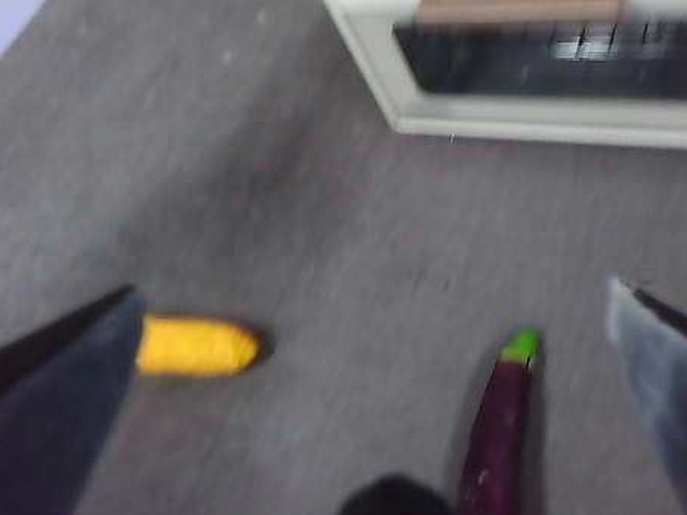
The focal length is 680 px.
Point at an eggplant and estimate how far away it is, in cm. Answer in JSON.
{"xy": [488, 502], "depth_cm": 41.1}
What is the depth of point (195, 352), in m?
0.542
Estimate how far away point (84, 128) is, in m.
0.821
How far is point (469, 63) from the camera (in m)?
0.528
